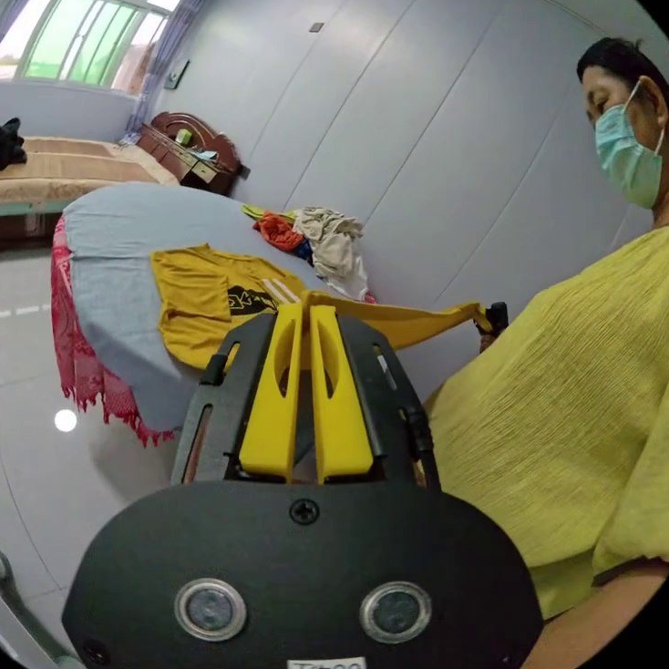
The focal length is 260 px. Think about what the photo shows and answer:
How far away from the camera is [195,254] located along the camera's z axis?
2.555 ft

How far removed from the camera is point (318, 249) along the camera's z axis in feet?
4.161

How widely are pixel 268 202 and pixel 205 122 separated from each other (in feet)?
4.874

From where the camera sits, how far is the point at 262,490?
5.2 centimetres

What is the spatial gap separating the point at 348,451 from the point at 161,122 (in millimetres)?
4294

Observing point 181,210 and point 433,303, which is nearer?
point 181,210

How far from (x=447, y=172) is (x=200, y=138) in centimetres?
250.6

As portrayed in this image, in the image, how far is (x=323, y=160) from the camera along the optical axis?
62.82 inches

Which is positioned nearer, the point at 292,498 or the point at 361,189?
the point at 292,498

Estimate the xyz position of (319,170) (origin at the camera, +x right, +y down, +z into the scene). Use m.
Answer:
(-0.087, -1.188, 1.632)

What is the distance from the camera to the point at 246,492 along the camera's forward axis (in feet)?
0.166

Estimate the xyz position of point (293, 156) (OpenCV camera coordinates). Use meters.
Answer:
(-0.297, -1.387, 1.682)

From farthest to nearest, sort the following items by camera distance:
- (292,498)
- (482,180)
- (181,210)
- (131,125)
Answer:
(131,125) > (482,180) > (181,210) > (292,498)

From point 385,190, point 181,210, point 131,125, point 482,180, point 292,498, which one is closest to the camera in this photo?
point 292,498

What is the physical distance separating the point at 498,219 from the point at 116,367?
1835mm

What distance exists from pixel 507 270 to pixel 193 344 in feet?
5.333

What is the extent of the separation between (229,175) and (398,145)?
149.8 centimetres

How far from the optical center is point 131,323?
45.3 centimetres

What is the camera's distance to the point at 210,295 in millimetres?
671

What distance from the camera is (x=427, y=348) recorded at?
164.3cm

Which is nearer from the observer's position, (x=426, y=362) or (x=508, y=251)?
(x=508, y=251)

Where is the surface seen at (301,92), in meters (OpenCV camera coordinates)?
(-0.210, -1.916, 1.459)

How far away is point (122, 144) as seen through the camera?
2.101 meters
